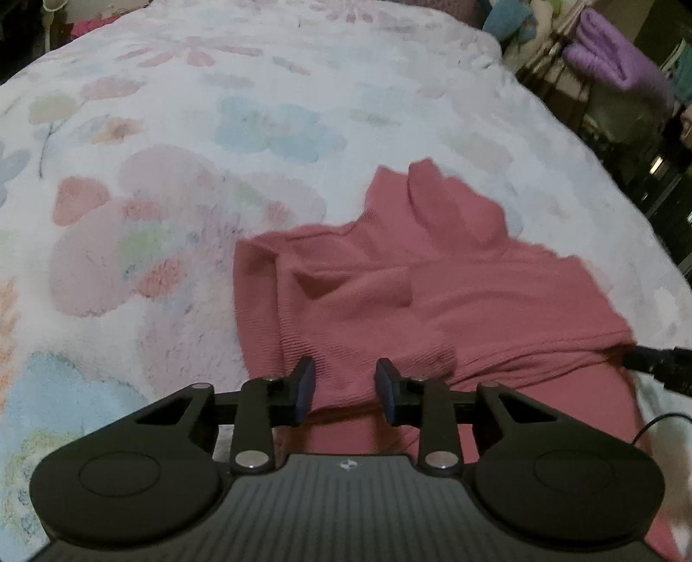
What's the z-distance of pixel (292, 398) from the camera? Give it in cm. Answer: about 9.9 cm
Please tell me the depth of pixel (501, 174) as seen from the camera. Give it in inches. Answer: about 16.9 in
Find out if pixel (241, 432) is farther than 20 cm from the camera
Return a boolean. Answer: false
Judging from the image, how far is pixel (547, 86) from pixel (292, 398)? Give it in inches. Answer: about 74.3 in
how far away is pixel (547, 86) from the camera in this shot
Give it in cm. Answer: about 119.6 cm
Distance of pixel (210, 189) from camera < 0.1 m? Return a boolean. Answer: false
